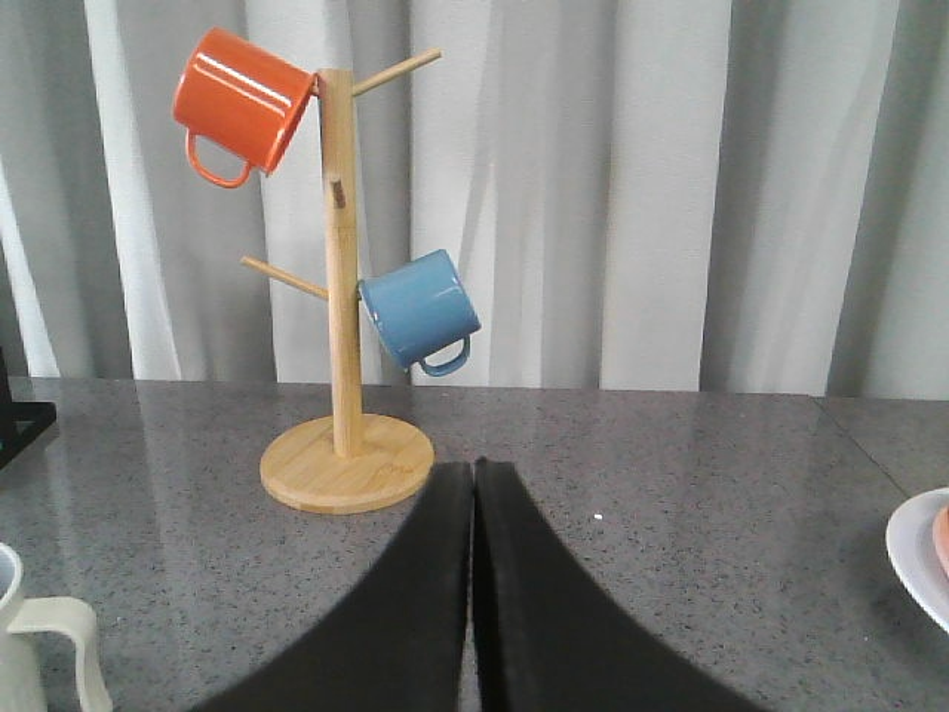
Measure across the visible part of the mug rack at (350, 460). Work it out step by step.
True span ≈ 29.2 cm
Opposite edges: (335, 512), (343, 70)
Apparent span = √((343 − 335)² + (512 − 70)²) = 442 px
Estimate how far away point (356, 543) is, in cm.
48.0
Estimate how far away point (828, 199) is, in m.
0.632
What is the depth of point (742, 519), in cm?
51.5
